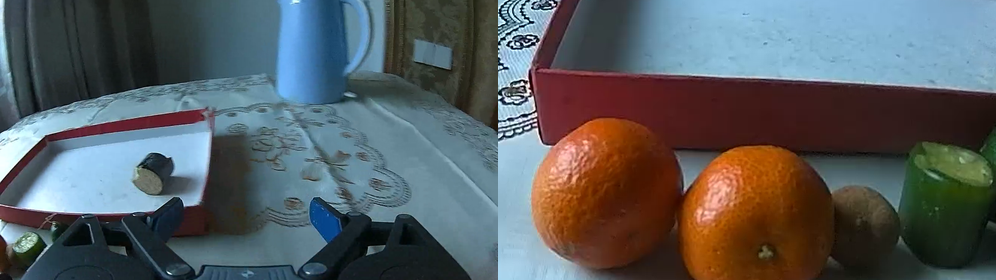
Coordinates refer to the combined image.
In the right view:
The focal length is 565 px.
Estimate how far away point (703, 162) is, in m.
0.207
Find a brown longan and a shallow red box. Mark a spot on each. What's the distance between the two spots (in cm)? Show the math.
Brown longan: pixel (865, 227), depth ≈ 15.6 cm
Shallow red box: pixel (838, 117), depth ≈ 19.9 cm
Gap across the image ≈ 3.5 cm
Depth gap = 19.9 − 15.6 = 4.3 cm
Distance = √(gap across the image² + depth gap²) = √(3.5² + 4.3²) = 5.5 cm
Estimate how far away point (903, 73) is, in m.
0.264
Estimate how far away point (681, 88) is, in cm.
19.4
